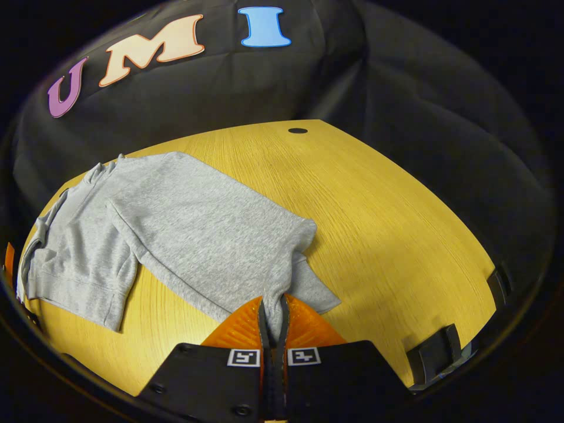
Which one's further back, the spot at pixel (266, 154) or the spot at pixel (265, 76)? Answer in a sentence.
Seen from the camera, of the spot at pixel (266, 154) and the spot at pixel (265, 76) the further one is the spot at pixel (265, 76).
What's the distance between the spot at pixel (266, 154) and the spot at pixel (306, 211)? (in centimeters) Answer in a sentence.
Between the spot at pixel (266, 154) and the spot at pixel (306, 211), the distance is 21.6 centimeters.
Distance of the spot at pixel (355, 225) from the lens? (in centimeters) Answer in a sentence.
In camera coordinates, the spot at pixel (355, 225) has a depth of 23.3 centimeters.
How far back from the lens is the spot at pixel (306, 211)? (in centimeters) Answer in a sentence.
The range from the camera to the spot at pixel (306, 211) is 25.5 centimeters.
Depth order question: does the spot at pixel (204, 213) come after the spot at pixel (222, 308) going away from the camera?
yes
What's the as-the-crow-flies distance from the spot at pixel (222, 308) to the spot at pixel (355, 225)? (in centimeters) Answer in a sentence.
The 3D distance between the spot at pixel (222, 308) and the spot at pixel (355, 225) comes to 19.1 centimeters.
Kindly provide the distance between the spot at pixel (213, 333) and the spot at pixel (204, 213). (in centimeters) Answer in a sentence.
In the real scene, the spot at pixel (213, 333) and the spot at pixel (204, 213) are separated by 18.5 centimeters, point to point.
